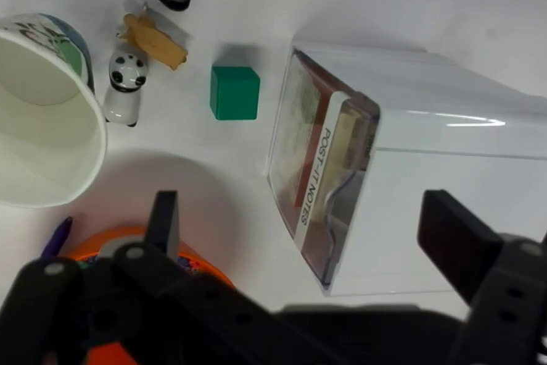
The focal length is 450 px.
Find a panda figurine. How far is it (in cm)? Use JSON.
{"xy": [129, 61], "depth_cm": 30.0}
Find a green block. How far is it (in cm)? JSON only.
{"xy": [234, 79], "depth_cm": 30.7}
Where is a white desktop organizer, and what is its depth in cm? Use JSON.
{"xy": [439, 129], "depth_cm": 21.4}
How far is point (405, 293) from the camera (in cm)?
26.3
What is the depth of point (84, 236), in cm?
37.4
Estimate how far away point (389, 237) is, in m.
0.24
